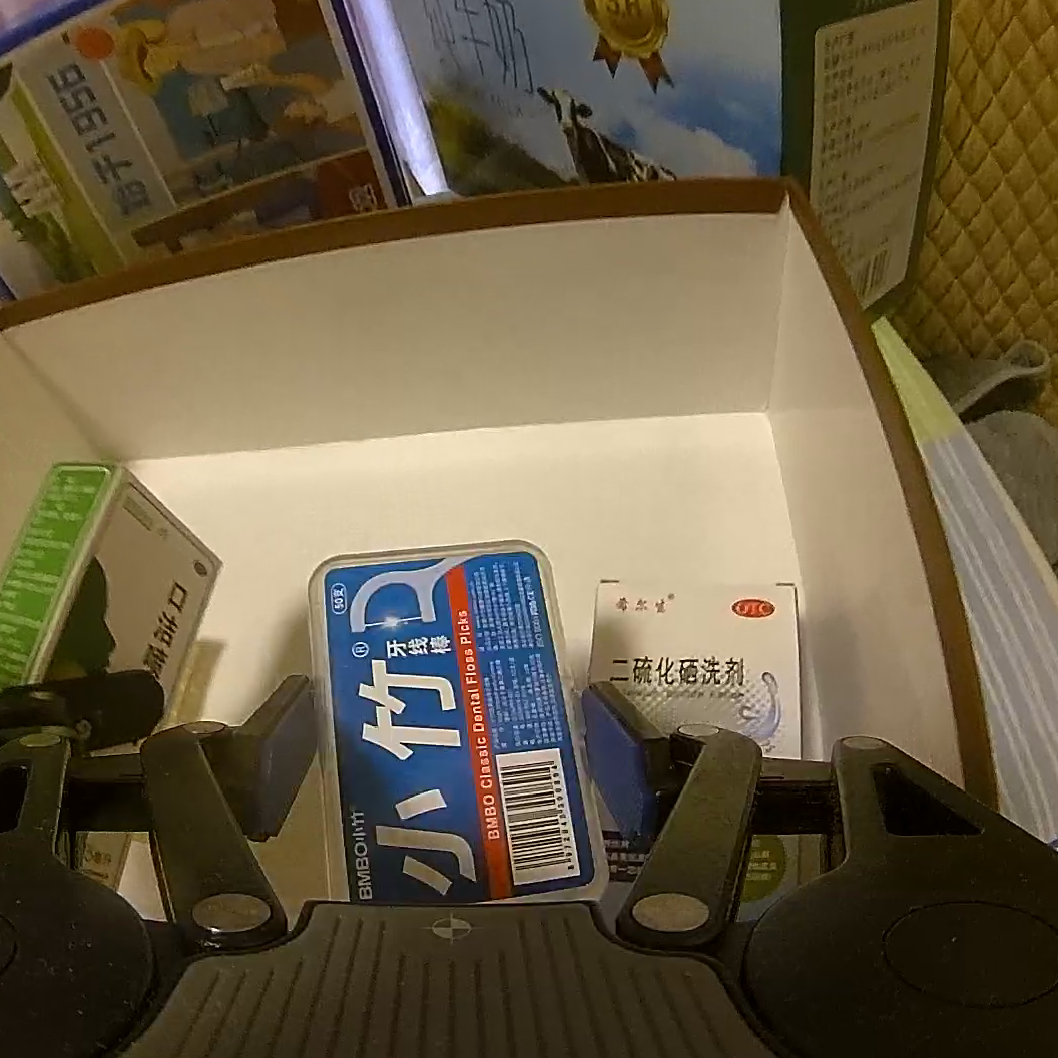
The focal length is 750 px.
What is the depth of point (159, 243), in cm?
29.8
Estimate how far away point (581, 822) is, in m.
0.120
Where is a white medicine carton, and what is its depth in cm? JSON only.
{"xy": [698, 656], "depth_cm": 21.1}
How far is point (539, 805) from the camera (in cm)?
12.2
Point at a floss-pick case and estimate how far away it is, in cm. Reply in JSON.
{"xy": [453, 676], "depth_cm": 13.5}
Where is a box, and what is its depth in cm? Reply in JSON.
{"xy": [403, 225], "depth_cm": 24.8}
